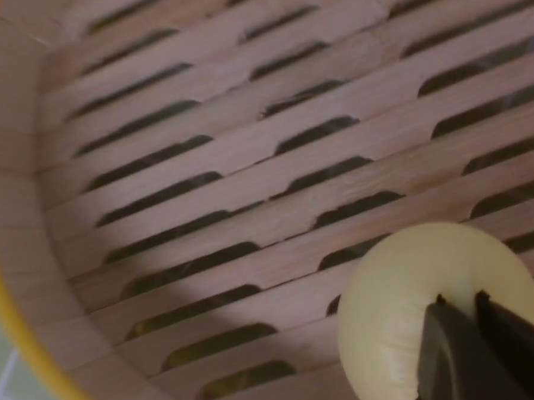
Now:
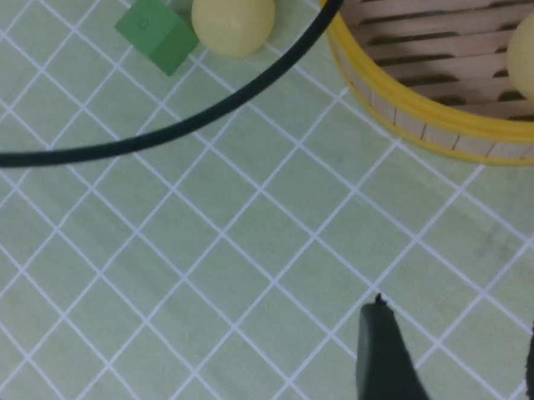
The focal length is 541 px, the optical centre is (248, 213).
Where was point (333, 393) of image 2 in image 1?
out of view
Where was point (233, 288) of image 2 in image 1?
out of view
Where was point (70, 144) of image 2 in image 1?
out of view
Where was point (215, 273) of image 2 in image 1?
out of view
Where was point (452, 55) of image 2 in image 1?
[255, 289]
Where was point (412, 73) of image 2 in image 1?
[196, 334]
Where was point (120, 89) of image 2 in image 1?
out of view
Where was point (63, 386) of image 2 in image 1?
out of view
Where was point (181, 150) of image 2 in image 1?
out of view
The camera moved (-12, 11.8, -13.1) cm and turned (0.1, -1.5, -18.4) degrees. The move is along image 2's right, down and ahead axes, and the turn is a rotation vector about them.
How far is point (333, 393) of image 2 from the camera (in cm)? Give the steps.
In image 1: out of view, so can't triangulate
Depth by eye ~ 32.9 cm
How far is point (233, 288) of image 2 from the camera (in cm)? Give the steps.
In image 1: out of view, so can't triangulate
Depth by eye ~ 35.4 cm
